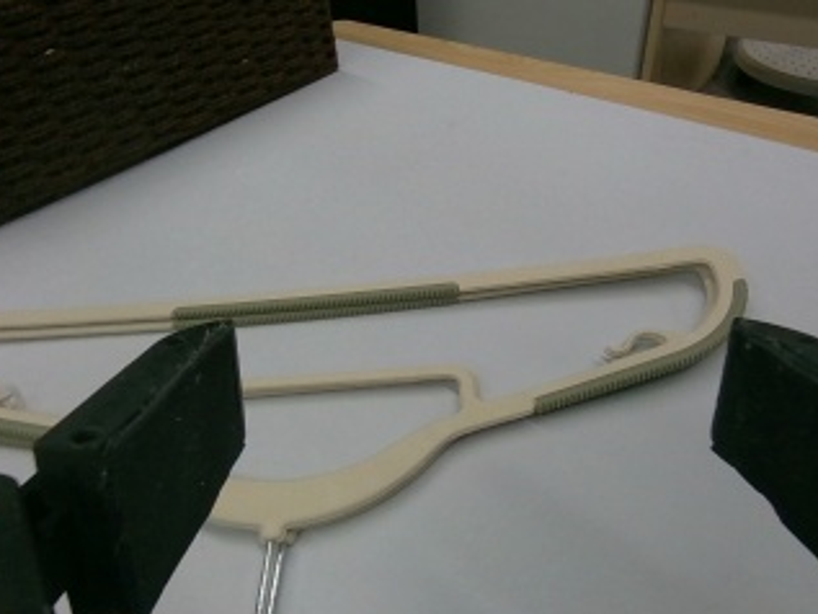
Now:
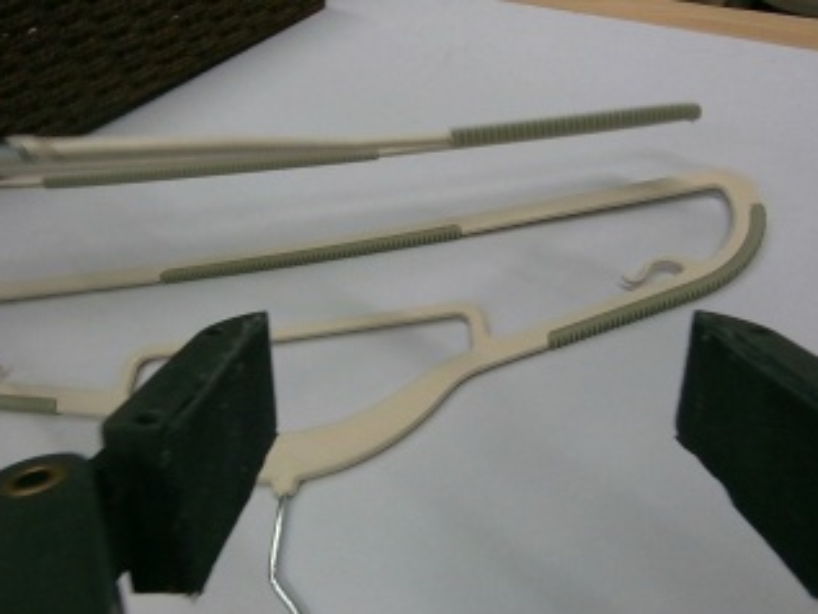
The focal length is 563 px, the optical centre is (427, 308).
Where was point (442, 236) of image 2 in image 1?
[441, 293]
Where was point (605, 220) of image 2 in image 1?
[592, 293]
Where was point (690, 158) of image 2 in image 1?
[673, 238]
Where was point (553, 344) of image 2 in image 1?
[539, 410]
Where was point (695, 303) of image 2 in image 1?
[677, 375]
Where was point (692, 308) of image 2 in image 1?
[670, 382]
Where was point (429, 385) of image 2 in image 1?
[421, 444]
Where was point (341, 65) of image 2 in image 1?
[352, 128]
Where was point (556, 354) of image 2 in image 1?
[541, 420]
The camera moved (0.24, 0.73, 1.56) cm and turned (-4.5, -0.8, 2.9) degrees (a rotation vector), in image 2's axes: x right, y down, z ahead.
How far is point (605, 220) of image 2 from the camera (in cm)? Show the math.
In image 1: (592, 293)
Lens distortion: small
Without the rotation = (592, 293) rotated by (4.5, 0.8, -2.9) degrees = (599, 240)
Parallax in y = 240 − 220 = 20 px
Pixels from centre = 240 − 308 = -68 px
Depth = (focal length × move down − pixels from centre × move ahead) / parallax = (563 × 0.73 − (-68) × 1.56) / 20 = (410.99 − (-106.08)) / 20 = 517.07 / 20 = 25.9 cm
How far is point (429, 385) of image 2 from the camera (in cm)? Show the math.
In image 1: (421, 444)
Lens distortion: small
Without the rotation = (421, 444) rotated by (4.5, 0.8, -2.9) degrees = (435, 398)
Parallax in y = 398 − 385 = 13 px
Pixels from centre = 398 − 308 = 90 px
Depth = (focal length × move down − pixels from centre × move ahead) / parallax = (563 × 0.73 − 90 × 1.56) / 13 = (410.99 − 140.4) / 13 = 270.59 / 13 = 20.8 cm
